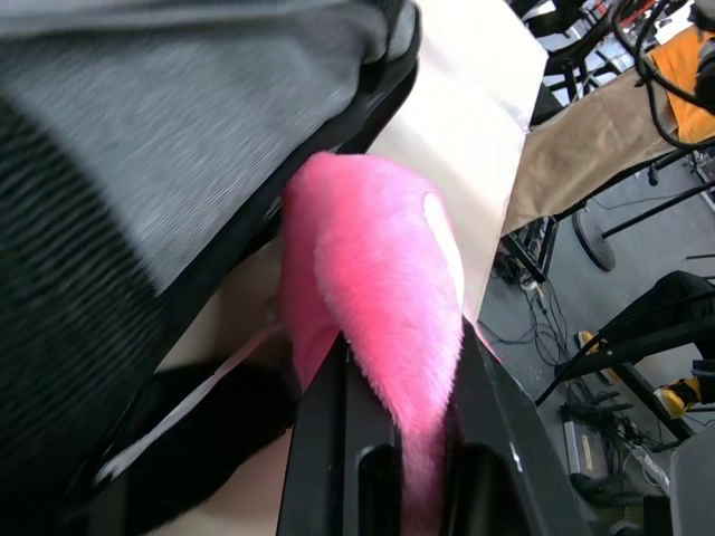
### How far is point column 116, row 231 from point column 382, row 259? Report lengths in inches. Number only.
1.6

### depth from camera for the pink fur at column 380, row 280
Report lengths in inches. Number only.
2.7

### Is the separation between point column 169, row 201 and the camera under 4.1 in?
yes

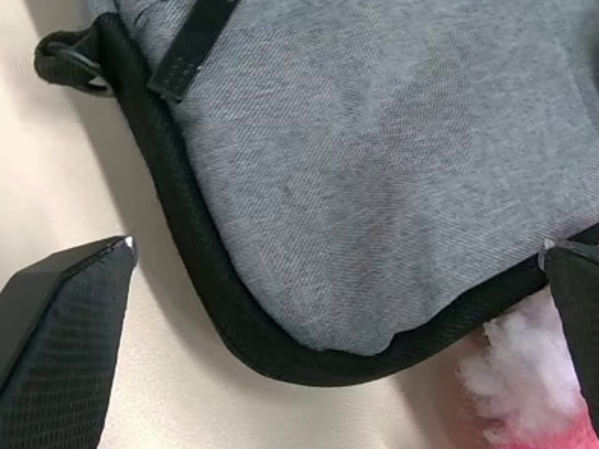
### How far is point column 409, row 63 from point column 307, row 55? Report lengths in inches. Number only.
1.0

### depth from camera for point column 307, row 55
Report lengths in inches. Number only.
5.5

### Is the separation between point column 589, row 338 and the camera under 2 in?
no

